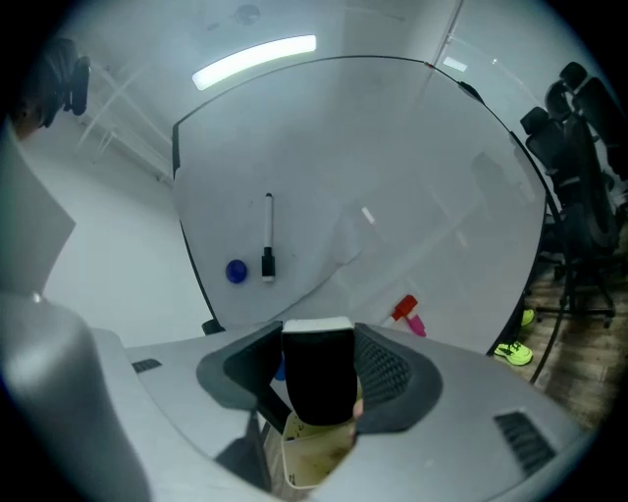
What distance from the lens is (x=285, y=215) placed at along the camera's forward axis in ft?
0.615

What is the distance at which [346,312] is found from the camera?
16.5cm

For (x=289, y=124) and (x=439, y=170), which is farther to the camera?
(x=289, y=124)

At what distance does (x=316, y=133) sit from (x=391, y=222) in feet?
0.628

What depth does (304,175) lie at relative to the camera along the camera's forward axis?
198mm

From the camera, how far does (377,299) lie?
166mm

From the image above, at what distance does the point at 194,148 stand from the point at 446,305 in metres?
0.540

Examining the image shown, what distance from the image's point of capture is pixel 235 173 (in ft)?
0.672

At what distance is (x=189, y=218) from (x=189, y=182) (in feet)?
0.241

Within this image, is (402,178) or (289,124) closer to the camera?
(402,178)

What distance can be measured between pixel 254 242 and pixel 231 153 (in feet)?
0.589

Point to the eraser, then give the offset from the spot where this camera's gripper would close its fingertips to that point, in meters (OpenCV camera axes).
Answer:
[317,377], offset (0.008, 0.035, -0.022)

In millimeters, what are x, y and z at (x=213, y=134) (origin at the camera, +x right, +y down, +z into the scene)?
(-221, -251, 233)

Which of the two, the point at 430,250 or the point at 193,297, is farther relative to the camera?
the point at 193,297

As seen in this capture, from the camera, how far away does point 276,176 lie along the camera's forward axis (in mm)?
199

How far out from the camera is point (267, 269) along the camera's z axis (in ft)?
0.558

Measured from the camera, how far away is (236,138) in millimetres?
222

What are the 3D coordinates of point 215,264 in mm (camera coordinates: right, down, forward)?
(-139, 18, 182)
